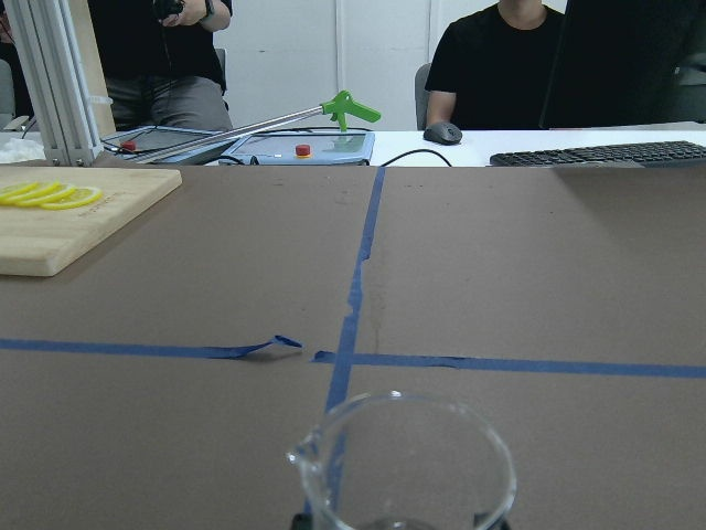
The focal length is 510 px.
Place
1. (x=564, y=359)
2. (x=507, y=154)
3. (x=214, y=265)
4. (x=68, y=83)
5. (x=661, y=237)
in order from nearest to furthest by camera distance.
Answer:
(x=564, y=359) < (x=214, y=265) < (x=661, y=237) < (x=68, y=83) < (x=507, y=154)

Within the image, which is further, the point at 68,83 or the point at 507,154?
the point at 507,154

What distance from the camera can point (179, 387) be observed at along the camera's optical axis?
279 mm

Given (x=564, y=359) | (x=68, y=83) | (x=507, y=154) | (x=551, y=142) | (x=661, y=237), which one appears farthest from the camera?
(x=551, y=142)

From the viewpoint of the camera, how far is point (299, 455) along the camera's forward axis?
228 millimetres

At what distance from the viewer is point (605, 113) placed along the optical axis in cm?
67.6

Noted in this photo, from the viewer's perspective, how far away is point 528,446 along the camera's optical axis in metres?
0.24

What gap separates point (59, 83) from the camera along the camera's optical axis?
0.61m

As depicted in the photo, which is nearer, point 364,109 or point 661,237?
point 661,237

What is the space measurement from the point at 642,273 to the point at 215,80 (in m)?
1.60

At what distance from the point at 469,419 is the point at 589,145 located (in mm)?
1072

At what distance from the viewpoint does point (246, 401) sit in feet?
0.88

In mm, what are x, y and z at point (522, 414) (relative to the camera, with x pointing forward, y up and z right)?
(255, -76, 84)

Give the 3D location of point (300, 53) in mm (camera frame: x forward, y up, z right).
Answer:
(2391, 983, -252)

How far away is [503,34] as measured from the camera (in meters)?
1.52

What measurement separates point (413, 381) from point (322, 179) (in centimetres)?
37.9

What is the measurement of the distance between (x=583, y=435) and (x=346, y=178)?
0.43 m

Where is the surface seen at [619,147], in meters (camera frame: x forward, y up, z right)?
(1.042, 0.237, 0.542)

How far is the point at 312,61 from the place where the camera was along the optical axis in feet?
7.88

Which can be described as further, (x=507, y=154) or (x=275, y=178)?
(x=507, y=154)

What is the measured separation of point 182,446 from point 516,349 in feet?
0.63

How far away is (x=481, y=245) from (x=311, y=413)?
9.33 inches

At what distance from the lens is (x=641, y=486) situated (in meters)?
0.22
